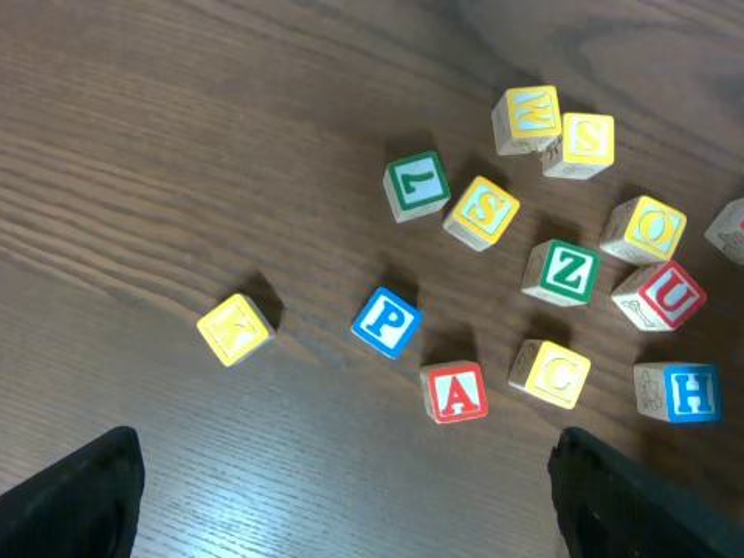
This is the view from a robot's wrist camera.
Would the yellow-bordered cube at pixel (551, 369) survive a crop that discards the left half of the image?
Answer:
Yes.
After rotating the frame by 180°, which direction from the yellow block at pixel (234, 327), left or right, would you look to find the yellow-bordered cube at pixel (551, 369)?
Answer:
Left.
To centre the yellow block at pixel (234, 327) by trimming the frame, which side should I trim, left or right?
Answer:
Right.
